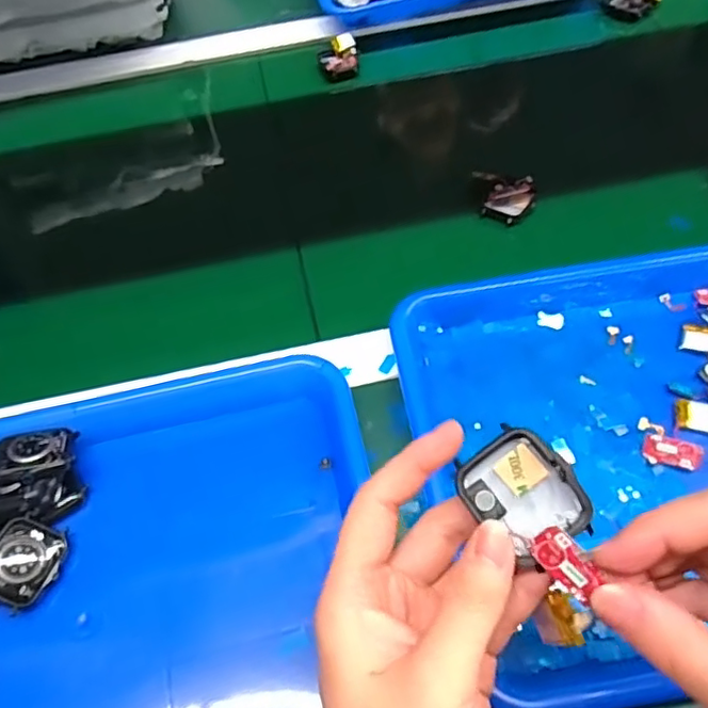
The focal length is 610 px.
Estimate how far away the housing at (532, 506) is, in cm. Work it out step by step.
Edges: (496, 437), (576, 535)
Actual size ≈ 4.7 cm
Size in the image = sqrt((576 - 496)^2 + (535 - 437)^2) = 127 px
Distance from the camera = focal length * actual size / size in the image = 610 * 4.7 / 127 = 22.6 cm
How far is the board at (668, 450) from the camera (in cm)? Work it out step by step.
Edges: (641, 446), (703, 458)
Actual size ≈ 3.7 cm
Size in the image = sqrt((703 - 641)^2 + (458 - 446)^2) = 63 px
Distance from the camera = focal length * actual size / size in the image = 610 * 3.7 / 63 = 35.8 cm
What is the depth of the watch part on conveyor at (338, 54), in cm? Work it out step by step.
Edges: (338, 34), (338, 81)
Actual size ≈ 4.9 cm
Size in the image = 81 - 34 = 47 px
Distance from the camera = focal length * actual size / size in the image = 610 * 4.9 / 47 = 63.6 cm
